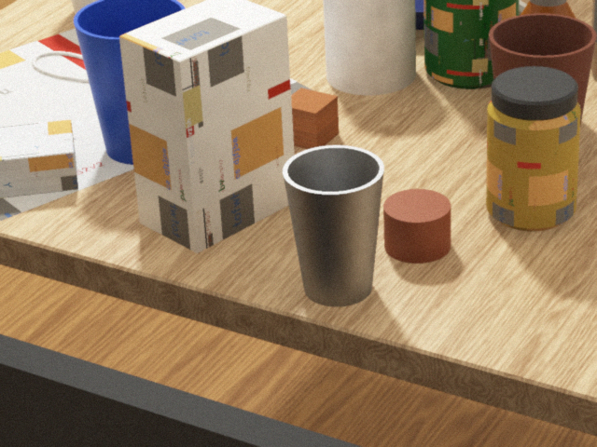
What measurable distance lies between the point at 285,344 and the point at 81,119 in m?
0.349

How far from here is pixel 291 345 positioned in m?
1.139

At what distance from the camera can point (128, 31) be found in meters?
1.333

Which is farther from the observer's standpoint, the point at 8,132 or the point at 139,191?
the point at 8,132

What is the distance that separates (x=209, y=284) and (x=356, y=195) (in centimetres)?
14.4

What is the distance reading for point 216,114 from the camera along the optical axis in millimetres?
1163

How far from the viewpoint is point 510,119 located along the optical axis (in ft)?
3.816

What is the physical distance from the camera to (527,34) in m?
1.283

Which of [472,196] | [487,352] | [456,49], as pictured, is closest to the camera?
[487,352]

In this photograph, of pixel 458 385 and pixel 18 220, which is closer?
pixel 458 385

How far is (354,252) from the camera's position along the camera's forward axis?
43.55 inches

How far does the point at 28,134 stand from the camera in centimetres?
130.0

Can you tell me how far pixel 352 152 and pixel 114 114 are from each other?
248mm

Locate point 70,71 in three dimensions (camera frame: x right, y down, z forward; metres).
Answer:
(-0.202, -0.135, 1.476)

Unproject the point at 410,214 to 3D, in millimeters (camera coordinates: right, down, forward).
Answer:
(79, -6, 1166)

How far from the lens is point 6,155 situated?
127.2 centimetres

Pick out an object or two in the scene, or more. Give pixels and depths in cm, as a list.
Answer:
- jar (533, 148): 116.3 cm
- cylinder (417, 225): 115.8 cm

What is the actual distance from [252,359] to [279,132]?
38.12 inches
